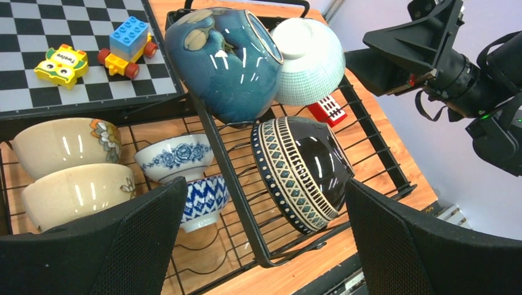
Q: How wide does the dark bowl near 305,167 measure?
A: 2.7 inches
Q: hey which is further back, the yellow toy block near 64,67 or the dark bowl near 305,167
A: the yellow toy block
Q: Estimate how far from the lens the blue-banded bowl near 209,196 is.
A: 13.4 inches
